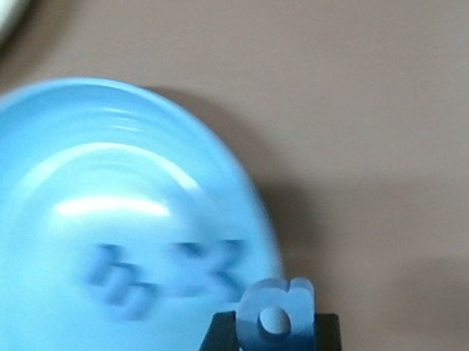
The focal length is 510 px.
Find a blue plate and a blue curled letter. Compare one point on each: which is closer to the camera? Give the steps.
Blue plate: at (85, 224), depth: about 24.7 cm
Blue curled letter: at (278, 350), depth: about 13.6 cm
Compare the depths: 13.6 < 24.7
Closer: blue curled letter
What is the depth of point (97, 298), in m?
0.244
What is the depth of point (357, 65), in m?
0.223
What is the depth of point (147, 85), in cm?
24.6
